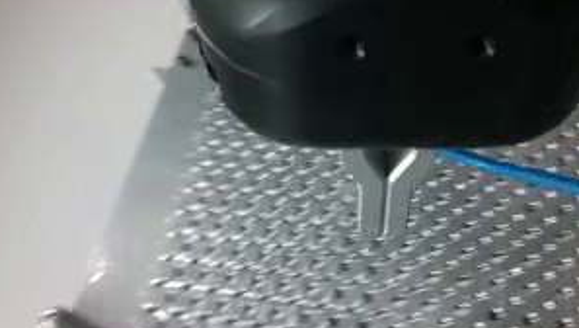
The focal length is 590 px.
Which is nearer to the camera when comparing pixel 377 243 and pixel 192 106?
pixel 377 243

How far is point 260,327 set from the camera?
15.53 inches

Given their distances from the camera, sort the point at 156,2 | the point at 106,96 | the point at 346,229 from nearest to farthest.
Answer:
the point at 346,229, the point at 106,96, the point at 156,2

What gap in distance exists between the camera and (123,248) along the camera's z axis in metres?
0.455

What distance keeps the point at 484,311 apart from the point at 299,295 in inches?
4.81

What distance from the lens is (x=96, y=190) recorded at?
1.663 feet

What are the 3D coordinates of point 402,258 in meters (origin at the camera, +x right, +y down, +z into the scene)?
(0.077, 0.064, 0.394)

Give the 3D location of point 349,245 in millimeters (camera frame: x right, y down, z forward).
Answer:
(42, 57, 410)

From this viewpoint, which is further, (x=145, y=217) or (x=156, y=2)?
(x=156, y=2)

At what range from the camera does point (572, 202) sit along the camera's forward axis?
0.385 m

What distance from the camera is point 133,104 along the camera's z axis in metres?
0.560

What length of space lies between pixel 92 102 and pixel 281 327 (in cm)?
30.4

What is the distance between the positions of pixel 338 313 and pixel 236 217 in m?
0.110

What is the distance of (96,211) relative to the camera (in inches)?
19.39

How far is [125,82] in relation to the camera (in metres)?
0.579

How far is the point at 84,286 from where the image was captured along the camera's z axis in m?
0.447

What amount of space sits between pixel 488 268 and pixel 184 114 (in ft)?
0.921

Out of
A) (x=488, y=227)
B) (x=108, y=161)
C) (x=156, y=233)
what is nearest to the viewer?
(x=488, y=227)

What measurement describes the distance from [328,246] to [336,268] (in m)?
0.018

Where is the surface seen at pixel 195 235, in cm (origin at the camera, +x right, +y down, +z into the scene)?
(-7.0, 5.3, 44.6)

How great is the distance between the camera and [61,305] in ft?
1.466

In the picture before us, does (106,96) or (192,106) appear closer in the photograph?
(192,106)

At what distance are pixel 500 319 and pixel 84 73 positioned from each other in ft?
1.479
